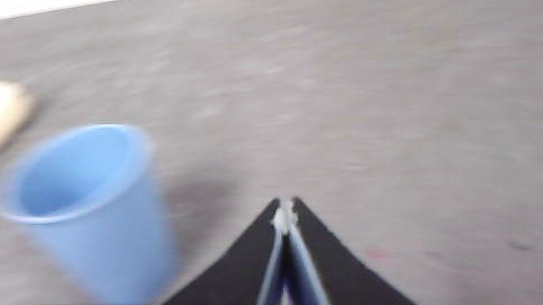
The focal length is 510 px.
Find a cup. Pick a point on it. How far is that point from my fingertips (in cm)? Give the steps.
Where the fingertips would meet: pixel (286, 210), depth ≈ 13.4 cm
Cup: pixel (128, 246), depth ≈ 30.8 cm
Ahead = object depth - fingertip depth = 30.8 - 13.4 = 17.4 cm
Right of the fingertips ≈ -9.6 cm
Down from the fingertips ≈ 5.5 cm
Straight-line distance = √(ahead² + right² + down²) = √(17.4² + (-9.6)² + 5.5²) = 20.6 cm
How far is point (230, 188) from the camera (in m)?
0.413
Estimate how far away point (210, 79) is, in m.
0.550
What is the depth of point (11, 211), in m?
0.285
